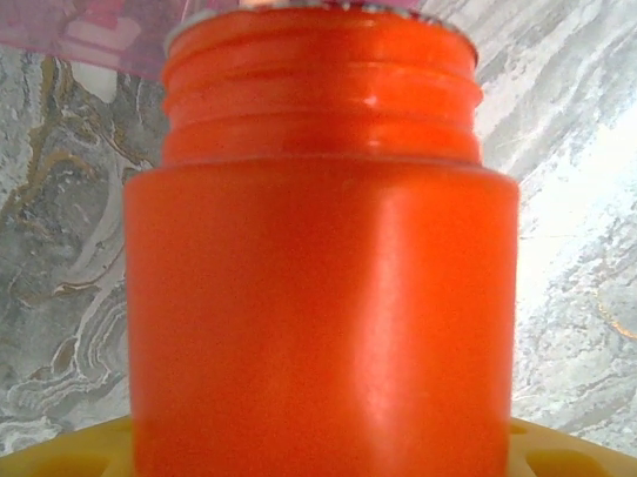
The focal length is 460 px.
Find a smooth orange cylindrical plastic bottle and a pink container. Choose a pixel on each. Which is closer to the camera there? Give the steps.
Smooth orange cylindrical plastic bottle: pixel (322, 229), depth ≈ 5.0 cm
Pink container: pixel (111, 22), depth ≈ 11.3 cm
Comparison: 5.0 < 11.3
Closer to the camera: smooth orange cylindrical plastic bottle
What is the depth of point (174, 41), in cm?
6.2
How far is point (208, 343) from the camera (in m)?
0.05
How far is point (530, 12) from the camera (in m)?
0.10
